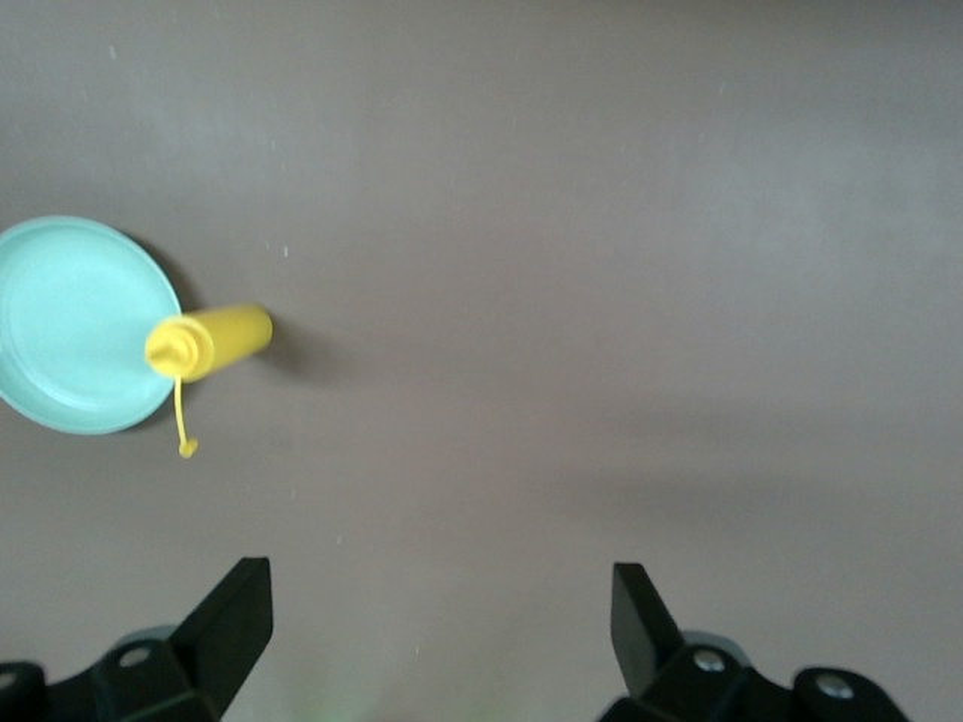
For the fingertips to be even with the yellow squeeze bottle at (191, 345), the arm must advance 0.26 meters.
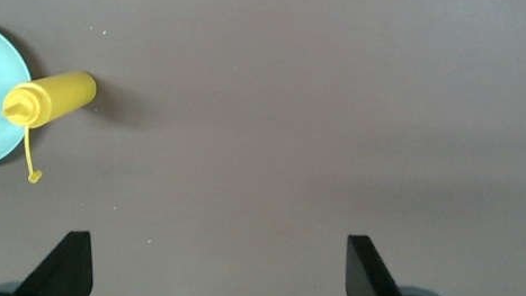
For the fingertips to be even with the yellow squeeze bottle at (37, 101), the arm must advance 0.27 meters.
